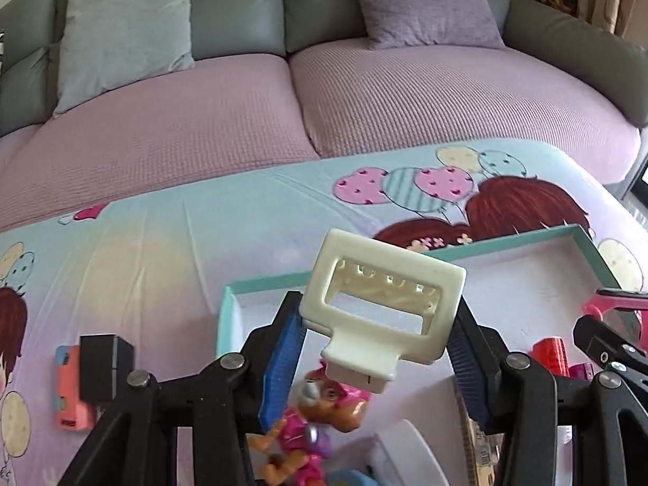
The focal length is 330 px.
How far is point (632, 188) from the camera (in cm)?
111.4
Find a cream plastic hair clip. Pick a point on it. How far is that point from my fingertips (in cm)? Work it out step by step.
Where the fingertips would meet: pixel (370, 302), depth: about 13.1 cm
Cream plastic hair clip: pixel (362, 353), depth: about 9.5 cm
Forward = object depth - fingertip depth = 9.5 - 13.1 = -3.6 cm
Right of the fingertips: about -0.2 cm
Down from the fingertips: about 0.7 cm
Distance = sqrt(forward^2 + right^2 + down^2) = sqrt((-3.6)^2 + (-0.2)^2 + 0.7^2) = 3.7 cm
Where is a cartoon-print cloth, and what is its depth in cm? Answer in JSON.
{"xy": [141, 269], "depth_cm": 23.0}
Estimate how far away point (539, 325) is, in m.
0.211
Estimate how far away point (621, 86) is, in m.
0.594
